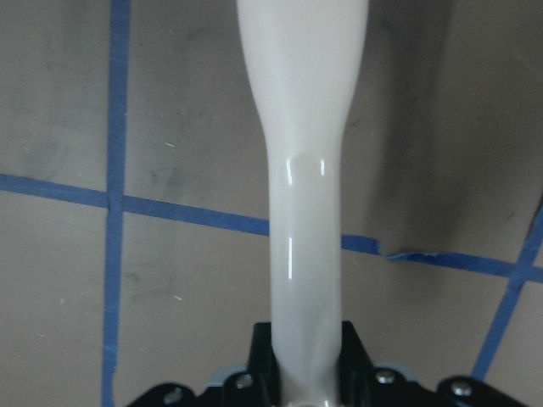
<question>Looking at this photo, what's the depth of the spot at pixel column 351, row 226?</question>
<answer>In camera coordinates, the spot at pixel column 351, row 226 has a depth of 8.8 in.</answer>
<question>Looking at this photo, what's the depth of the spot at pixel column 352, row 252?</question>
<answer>In camera coordinates, the spot at pixel column 352, row 252 has a depth of 9.0 in.</answer>
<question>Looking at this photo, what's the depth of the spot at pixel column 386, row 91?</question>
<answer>In camera coordinates, the spot at pixel column 386, row 91 has a depth of 7.8 in.</answer>
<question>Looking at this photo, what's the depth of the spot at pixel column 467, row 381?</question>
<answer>In camera coordinates, the spot at pixel column 467, row 381 has a depth of 4.1 in.</answer>
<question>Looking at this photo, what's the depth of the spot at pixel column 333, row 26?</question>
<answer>In camera coordinates, the spot at pixel column 333, row 26 has a depth of 4.3 in.</answer>
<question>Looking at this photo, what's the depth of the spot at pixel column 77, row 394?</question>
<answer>In camera coordinates, the spot at pixel column 77, row 394 has a depth of 10.7 in.</answer>
